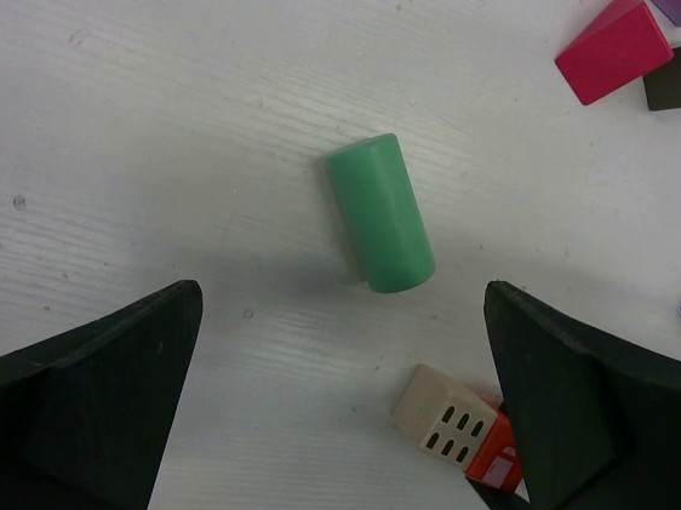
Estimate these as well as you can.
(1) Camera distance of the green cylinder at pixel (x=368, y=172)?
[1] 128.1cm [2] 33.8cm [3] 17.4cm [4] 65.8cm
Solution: [3]
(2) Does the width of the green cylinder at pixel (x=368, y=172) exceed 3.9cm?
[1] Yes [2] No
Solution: [2]
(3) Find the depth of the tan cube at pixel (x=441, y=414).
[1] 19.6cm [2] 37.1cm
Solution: [1]
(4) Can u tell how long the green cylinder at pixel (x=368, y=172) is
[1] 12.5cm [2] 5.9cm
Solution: [2]
